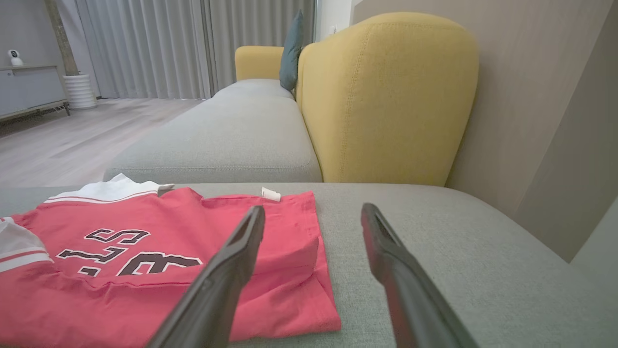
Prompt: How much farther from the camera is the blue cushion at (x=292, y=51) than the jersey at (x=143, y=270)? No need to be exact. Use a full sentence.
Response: The blue cushion at (x=292, y=51) sits deeper in the scene than the jersey at (x=143, y=270), by 146 cm.

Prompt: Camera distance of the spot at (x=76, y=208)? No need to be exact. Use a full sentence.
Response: The z-distance from the camera to the spot at (x=76, y=208) is 31 cm.

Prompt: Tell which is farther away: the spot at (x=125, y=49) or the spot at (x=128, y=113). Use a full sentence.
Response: Comparing the spot at (x=125, y=49) with the spot at (x=128, y=113), the object at greater depth is the spot at (x=125, y=49).

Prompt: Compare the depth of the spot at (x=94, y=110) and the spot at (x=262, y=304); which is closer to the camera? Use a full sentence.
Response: Between the spot at (x=94, y=110) and the spot at (x=262, y=304), the one closer to the camera is the spot at (x=262, y=304).

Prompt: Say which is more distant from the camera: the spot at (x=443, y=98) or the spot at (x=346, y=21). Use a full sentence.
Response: Out of the spot at (x=443, y=98) and the spot at (x=346, y=21), the one further from the camera is the spot at (x=346, y=21).

